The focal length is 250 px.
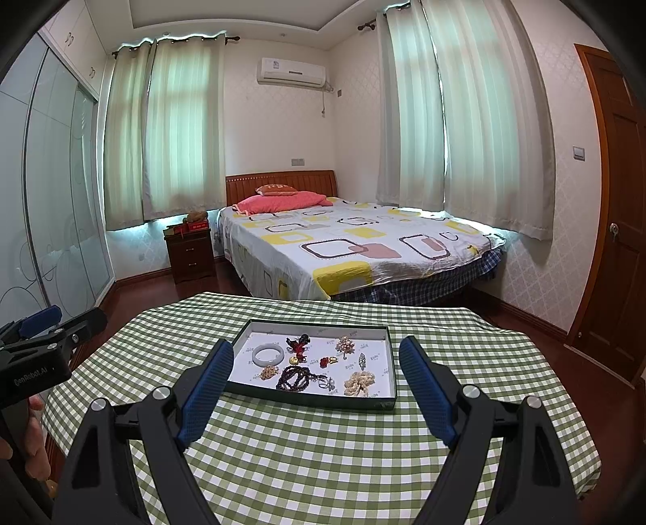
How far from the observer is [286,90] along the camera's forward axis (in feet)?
7.778

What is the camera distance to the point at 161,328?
0.602 metres

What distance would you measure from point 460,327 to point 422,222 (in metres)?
1.150

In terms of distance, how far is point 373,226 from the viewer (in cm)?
142.1

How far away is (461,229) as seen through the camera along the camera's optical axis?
1398mm

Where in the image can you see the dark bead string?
(296, 379)

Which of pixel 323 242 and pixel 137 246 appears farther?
pixel 137 246

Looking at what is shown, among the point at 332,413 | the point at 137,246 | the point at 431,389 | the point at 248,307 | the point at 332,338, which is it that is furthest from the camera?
the point at 137,246

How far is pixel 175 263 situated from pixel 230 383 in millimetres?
2089

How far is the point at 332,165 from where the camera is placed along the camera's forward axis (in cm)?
298.7

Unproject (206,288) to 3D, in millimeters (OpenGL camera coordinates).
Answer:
(-951, -91, -2055)

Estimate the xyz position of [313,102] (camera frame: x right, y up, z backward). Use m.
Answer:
(-0.002, 2.228, -2.576)

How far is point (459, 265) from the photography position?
1.107m

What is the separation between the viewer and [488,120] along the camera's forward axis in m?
1.084

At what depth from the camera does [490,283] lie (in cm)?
149.6

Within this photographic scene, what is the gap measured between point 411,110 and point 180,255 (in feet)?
8.075

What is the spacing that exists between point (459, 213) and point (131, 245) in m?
3.080

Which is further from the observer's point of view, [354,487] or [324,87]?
[324,87]

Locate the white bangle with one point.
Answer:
(265, 355)
